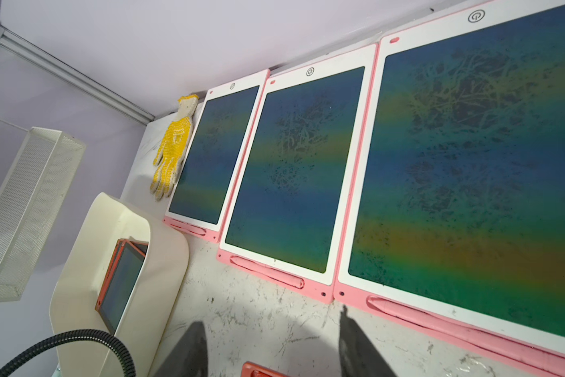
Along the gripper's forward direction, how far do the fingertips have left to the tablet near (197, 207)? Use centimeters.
33.6 centimeters
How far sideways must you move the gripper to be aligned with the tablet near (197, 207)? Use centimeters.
12.6 centimeters left
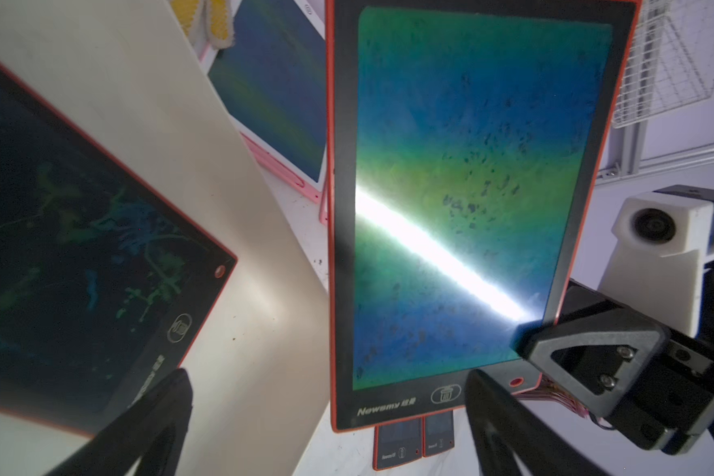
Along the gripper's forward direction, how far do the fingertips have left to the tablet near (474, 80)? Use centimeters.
7.0 centimeters
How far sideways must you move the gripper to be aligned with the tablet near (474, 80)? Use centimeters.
6.1 centimeters right
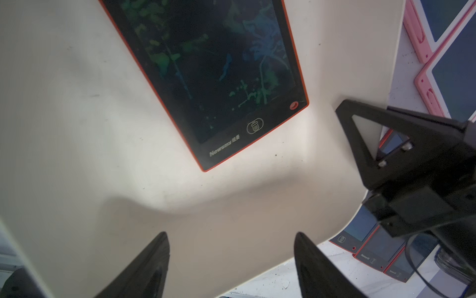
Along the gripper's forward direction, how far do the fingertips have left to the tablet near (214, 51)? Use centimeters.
10.0 centimeters
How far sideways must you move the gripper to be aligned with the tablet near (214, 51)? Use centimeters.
1.8 centimeters left
